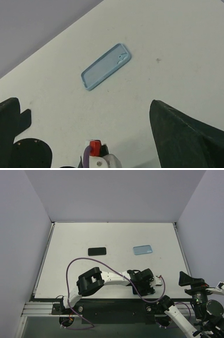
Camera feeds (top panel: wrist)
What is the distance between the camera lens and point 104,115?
54.8cm

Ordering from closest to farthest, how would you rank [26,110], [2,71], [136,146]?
[136,146] → [26,110] → [2,71]

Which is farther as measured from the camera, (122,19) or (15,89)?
(15,89)

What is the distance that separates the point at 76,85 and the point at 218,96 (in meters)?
0.376

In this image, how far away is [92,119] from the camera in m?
0.561

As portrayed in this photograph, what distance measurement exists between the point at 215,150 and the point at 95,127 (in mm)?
478

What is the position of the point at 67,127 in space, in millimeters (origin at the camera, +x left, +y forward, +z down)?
(116, 594, 115)

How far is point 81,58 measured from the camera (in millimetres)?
707

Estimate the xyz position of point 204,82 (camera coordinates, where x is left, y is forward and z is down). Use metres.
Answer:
(-0.176, 0.452, -0.004)

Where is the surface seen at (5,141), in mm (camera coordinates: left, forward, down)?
(58, 119, 31)

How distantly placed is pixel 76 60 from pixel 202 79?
0.397 metres

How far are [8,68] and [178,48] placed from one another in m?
0.760

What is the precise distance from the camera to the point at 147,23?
62.0 cm

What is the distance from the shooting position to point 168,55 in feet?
1.739

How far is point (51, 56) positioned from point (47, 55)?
0.034 metres

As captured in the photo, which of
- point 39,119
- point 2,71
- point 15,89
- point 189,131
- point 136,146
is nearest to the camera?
point 189,131

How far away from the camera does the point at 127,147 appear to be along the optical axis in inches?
18.62

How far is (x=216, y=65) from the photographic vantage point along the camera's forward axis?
0.456 meters

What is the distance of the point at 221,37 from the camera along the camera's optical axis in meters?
0.480

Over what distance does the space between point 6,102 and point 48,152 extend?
17.8 cm

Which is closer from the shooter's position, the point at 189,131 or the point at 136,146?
the point at 189,131

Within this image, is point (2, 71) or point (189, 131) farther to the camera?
point (2, 71)

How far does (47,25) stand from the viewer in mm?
855
